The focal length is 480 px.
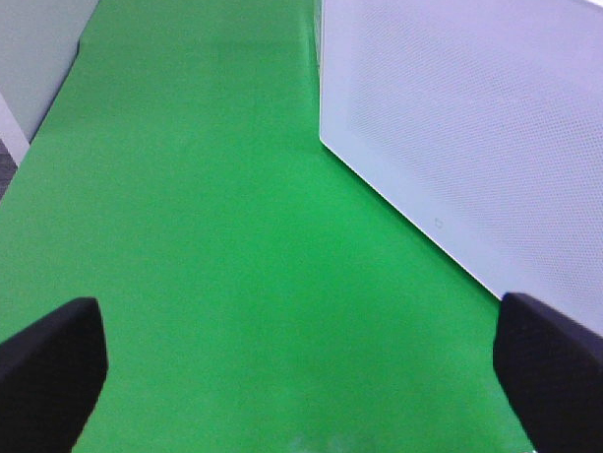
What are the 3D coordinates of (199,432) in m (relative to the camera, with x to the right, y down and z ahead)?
(-0.074, 0.148, 0.360)

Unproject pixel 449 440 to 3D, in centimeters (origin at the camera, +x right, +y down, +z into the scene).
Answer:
(10.4, 15.0, 35.2)

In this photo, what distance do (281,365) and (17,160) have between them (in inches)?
17.19

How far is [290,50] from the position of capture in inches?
27.51

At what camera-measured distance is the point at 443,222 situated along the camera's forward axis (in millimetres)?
435

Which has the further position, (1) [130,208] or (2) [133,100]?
(2) [133,100]

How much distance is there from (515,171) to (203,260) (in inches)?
10.99

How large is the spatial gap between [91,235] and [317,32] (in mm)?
400

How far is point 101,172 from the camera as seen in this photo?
54.0 centimetres

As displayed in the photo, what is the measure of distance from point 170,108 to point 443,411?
1.525 feet

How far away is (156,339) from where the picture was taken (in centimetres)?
40.8

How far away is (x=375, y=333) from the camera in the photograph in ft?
1.335

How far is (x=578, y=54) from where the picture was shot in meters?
0.259

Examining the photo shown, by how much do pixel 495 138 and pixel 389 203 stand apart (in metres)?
0.174

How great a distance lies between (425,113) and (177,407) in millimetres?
295

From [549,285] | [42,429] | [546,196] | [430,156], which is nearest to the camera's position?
[42,429]

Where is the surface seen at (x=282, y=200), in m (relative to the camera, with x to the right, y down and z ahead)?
(-0.020, -0.027, 0.508)

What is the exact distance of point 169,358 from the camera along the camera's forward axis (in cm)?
39.7

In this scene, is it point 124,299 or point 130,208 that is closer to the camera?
point 124,299

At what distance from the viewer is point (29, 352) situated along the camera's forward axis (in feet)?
0.300

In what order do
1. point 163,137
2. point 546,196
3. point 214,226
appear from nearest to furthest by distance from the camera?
point 546,196
point 214,226
point 163,137

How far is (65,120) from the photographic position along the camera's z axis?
1.977 ft

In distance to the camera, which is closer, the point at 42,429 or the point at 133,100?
the point at 42,429
